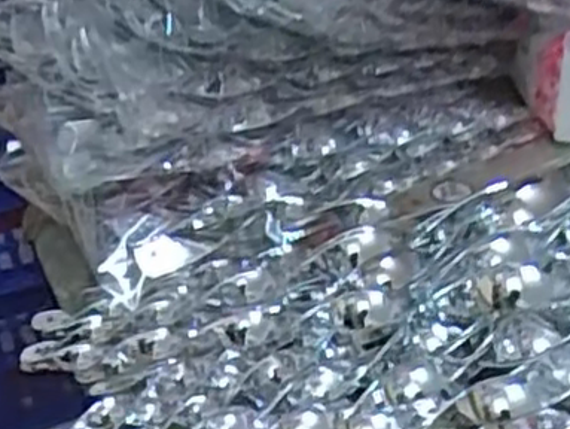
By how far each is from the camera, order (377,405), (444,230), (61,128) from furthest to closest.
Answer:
(61,128)
(444,230)
(377,405)

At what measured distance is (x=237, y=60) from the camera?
54.3cm

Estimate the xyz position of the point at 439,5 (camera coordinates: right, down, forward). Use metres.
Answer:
(0.098, -0.132, 0.589)

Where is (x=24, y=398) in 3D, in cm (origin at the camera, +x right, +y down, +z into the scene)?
(-37.7, 26.7, 137.3)

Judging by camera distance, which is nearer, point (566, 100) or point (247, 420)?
point (247, 420)

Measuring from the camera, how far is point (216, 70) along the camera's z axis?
52.6cm

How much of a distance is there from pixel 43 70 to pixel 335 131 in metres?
0.18

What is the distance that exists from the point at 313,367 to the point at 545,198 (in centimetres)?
13.4

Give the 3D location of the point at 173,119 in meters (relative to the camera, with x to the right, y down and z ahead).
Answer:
(-0.062, -0.052, 0.524)

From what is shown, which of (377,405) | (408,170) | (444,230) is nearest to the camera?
(377,405)

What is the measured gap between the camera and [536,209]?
434 millimetres

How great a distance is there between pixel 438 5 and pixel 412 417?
29.7 cm

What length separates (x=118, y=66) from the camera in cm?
53.3

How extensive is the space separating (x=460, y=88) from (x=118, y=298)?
30.7cm

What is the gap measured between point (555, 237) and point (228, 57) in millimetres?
219

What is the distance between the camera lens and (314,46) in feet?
1.86

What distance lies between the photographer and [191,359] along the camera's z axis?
1.374ft

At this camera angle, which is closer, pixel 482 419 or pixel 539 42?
pixel 482 419

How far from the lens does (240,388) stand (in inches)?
16.48

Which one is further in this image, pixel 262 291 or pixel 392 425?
pixel 262 291

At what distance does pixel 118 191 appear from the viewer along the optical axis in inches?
21.69

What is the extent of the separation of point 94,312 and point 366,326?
0.17 metres

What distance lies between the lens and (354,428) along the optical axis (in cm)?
38.8
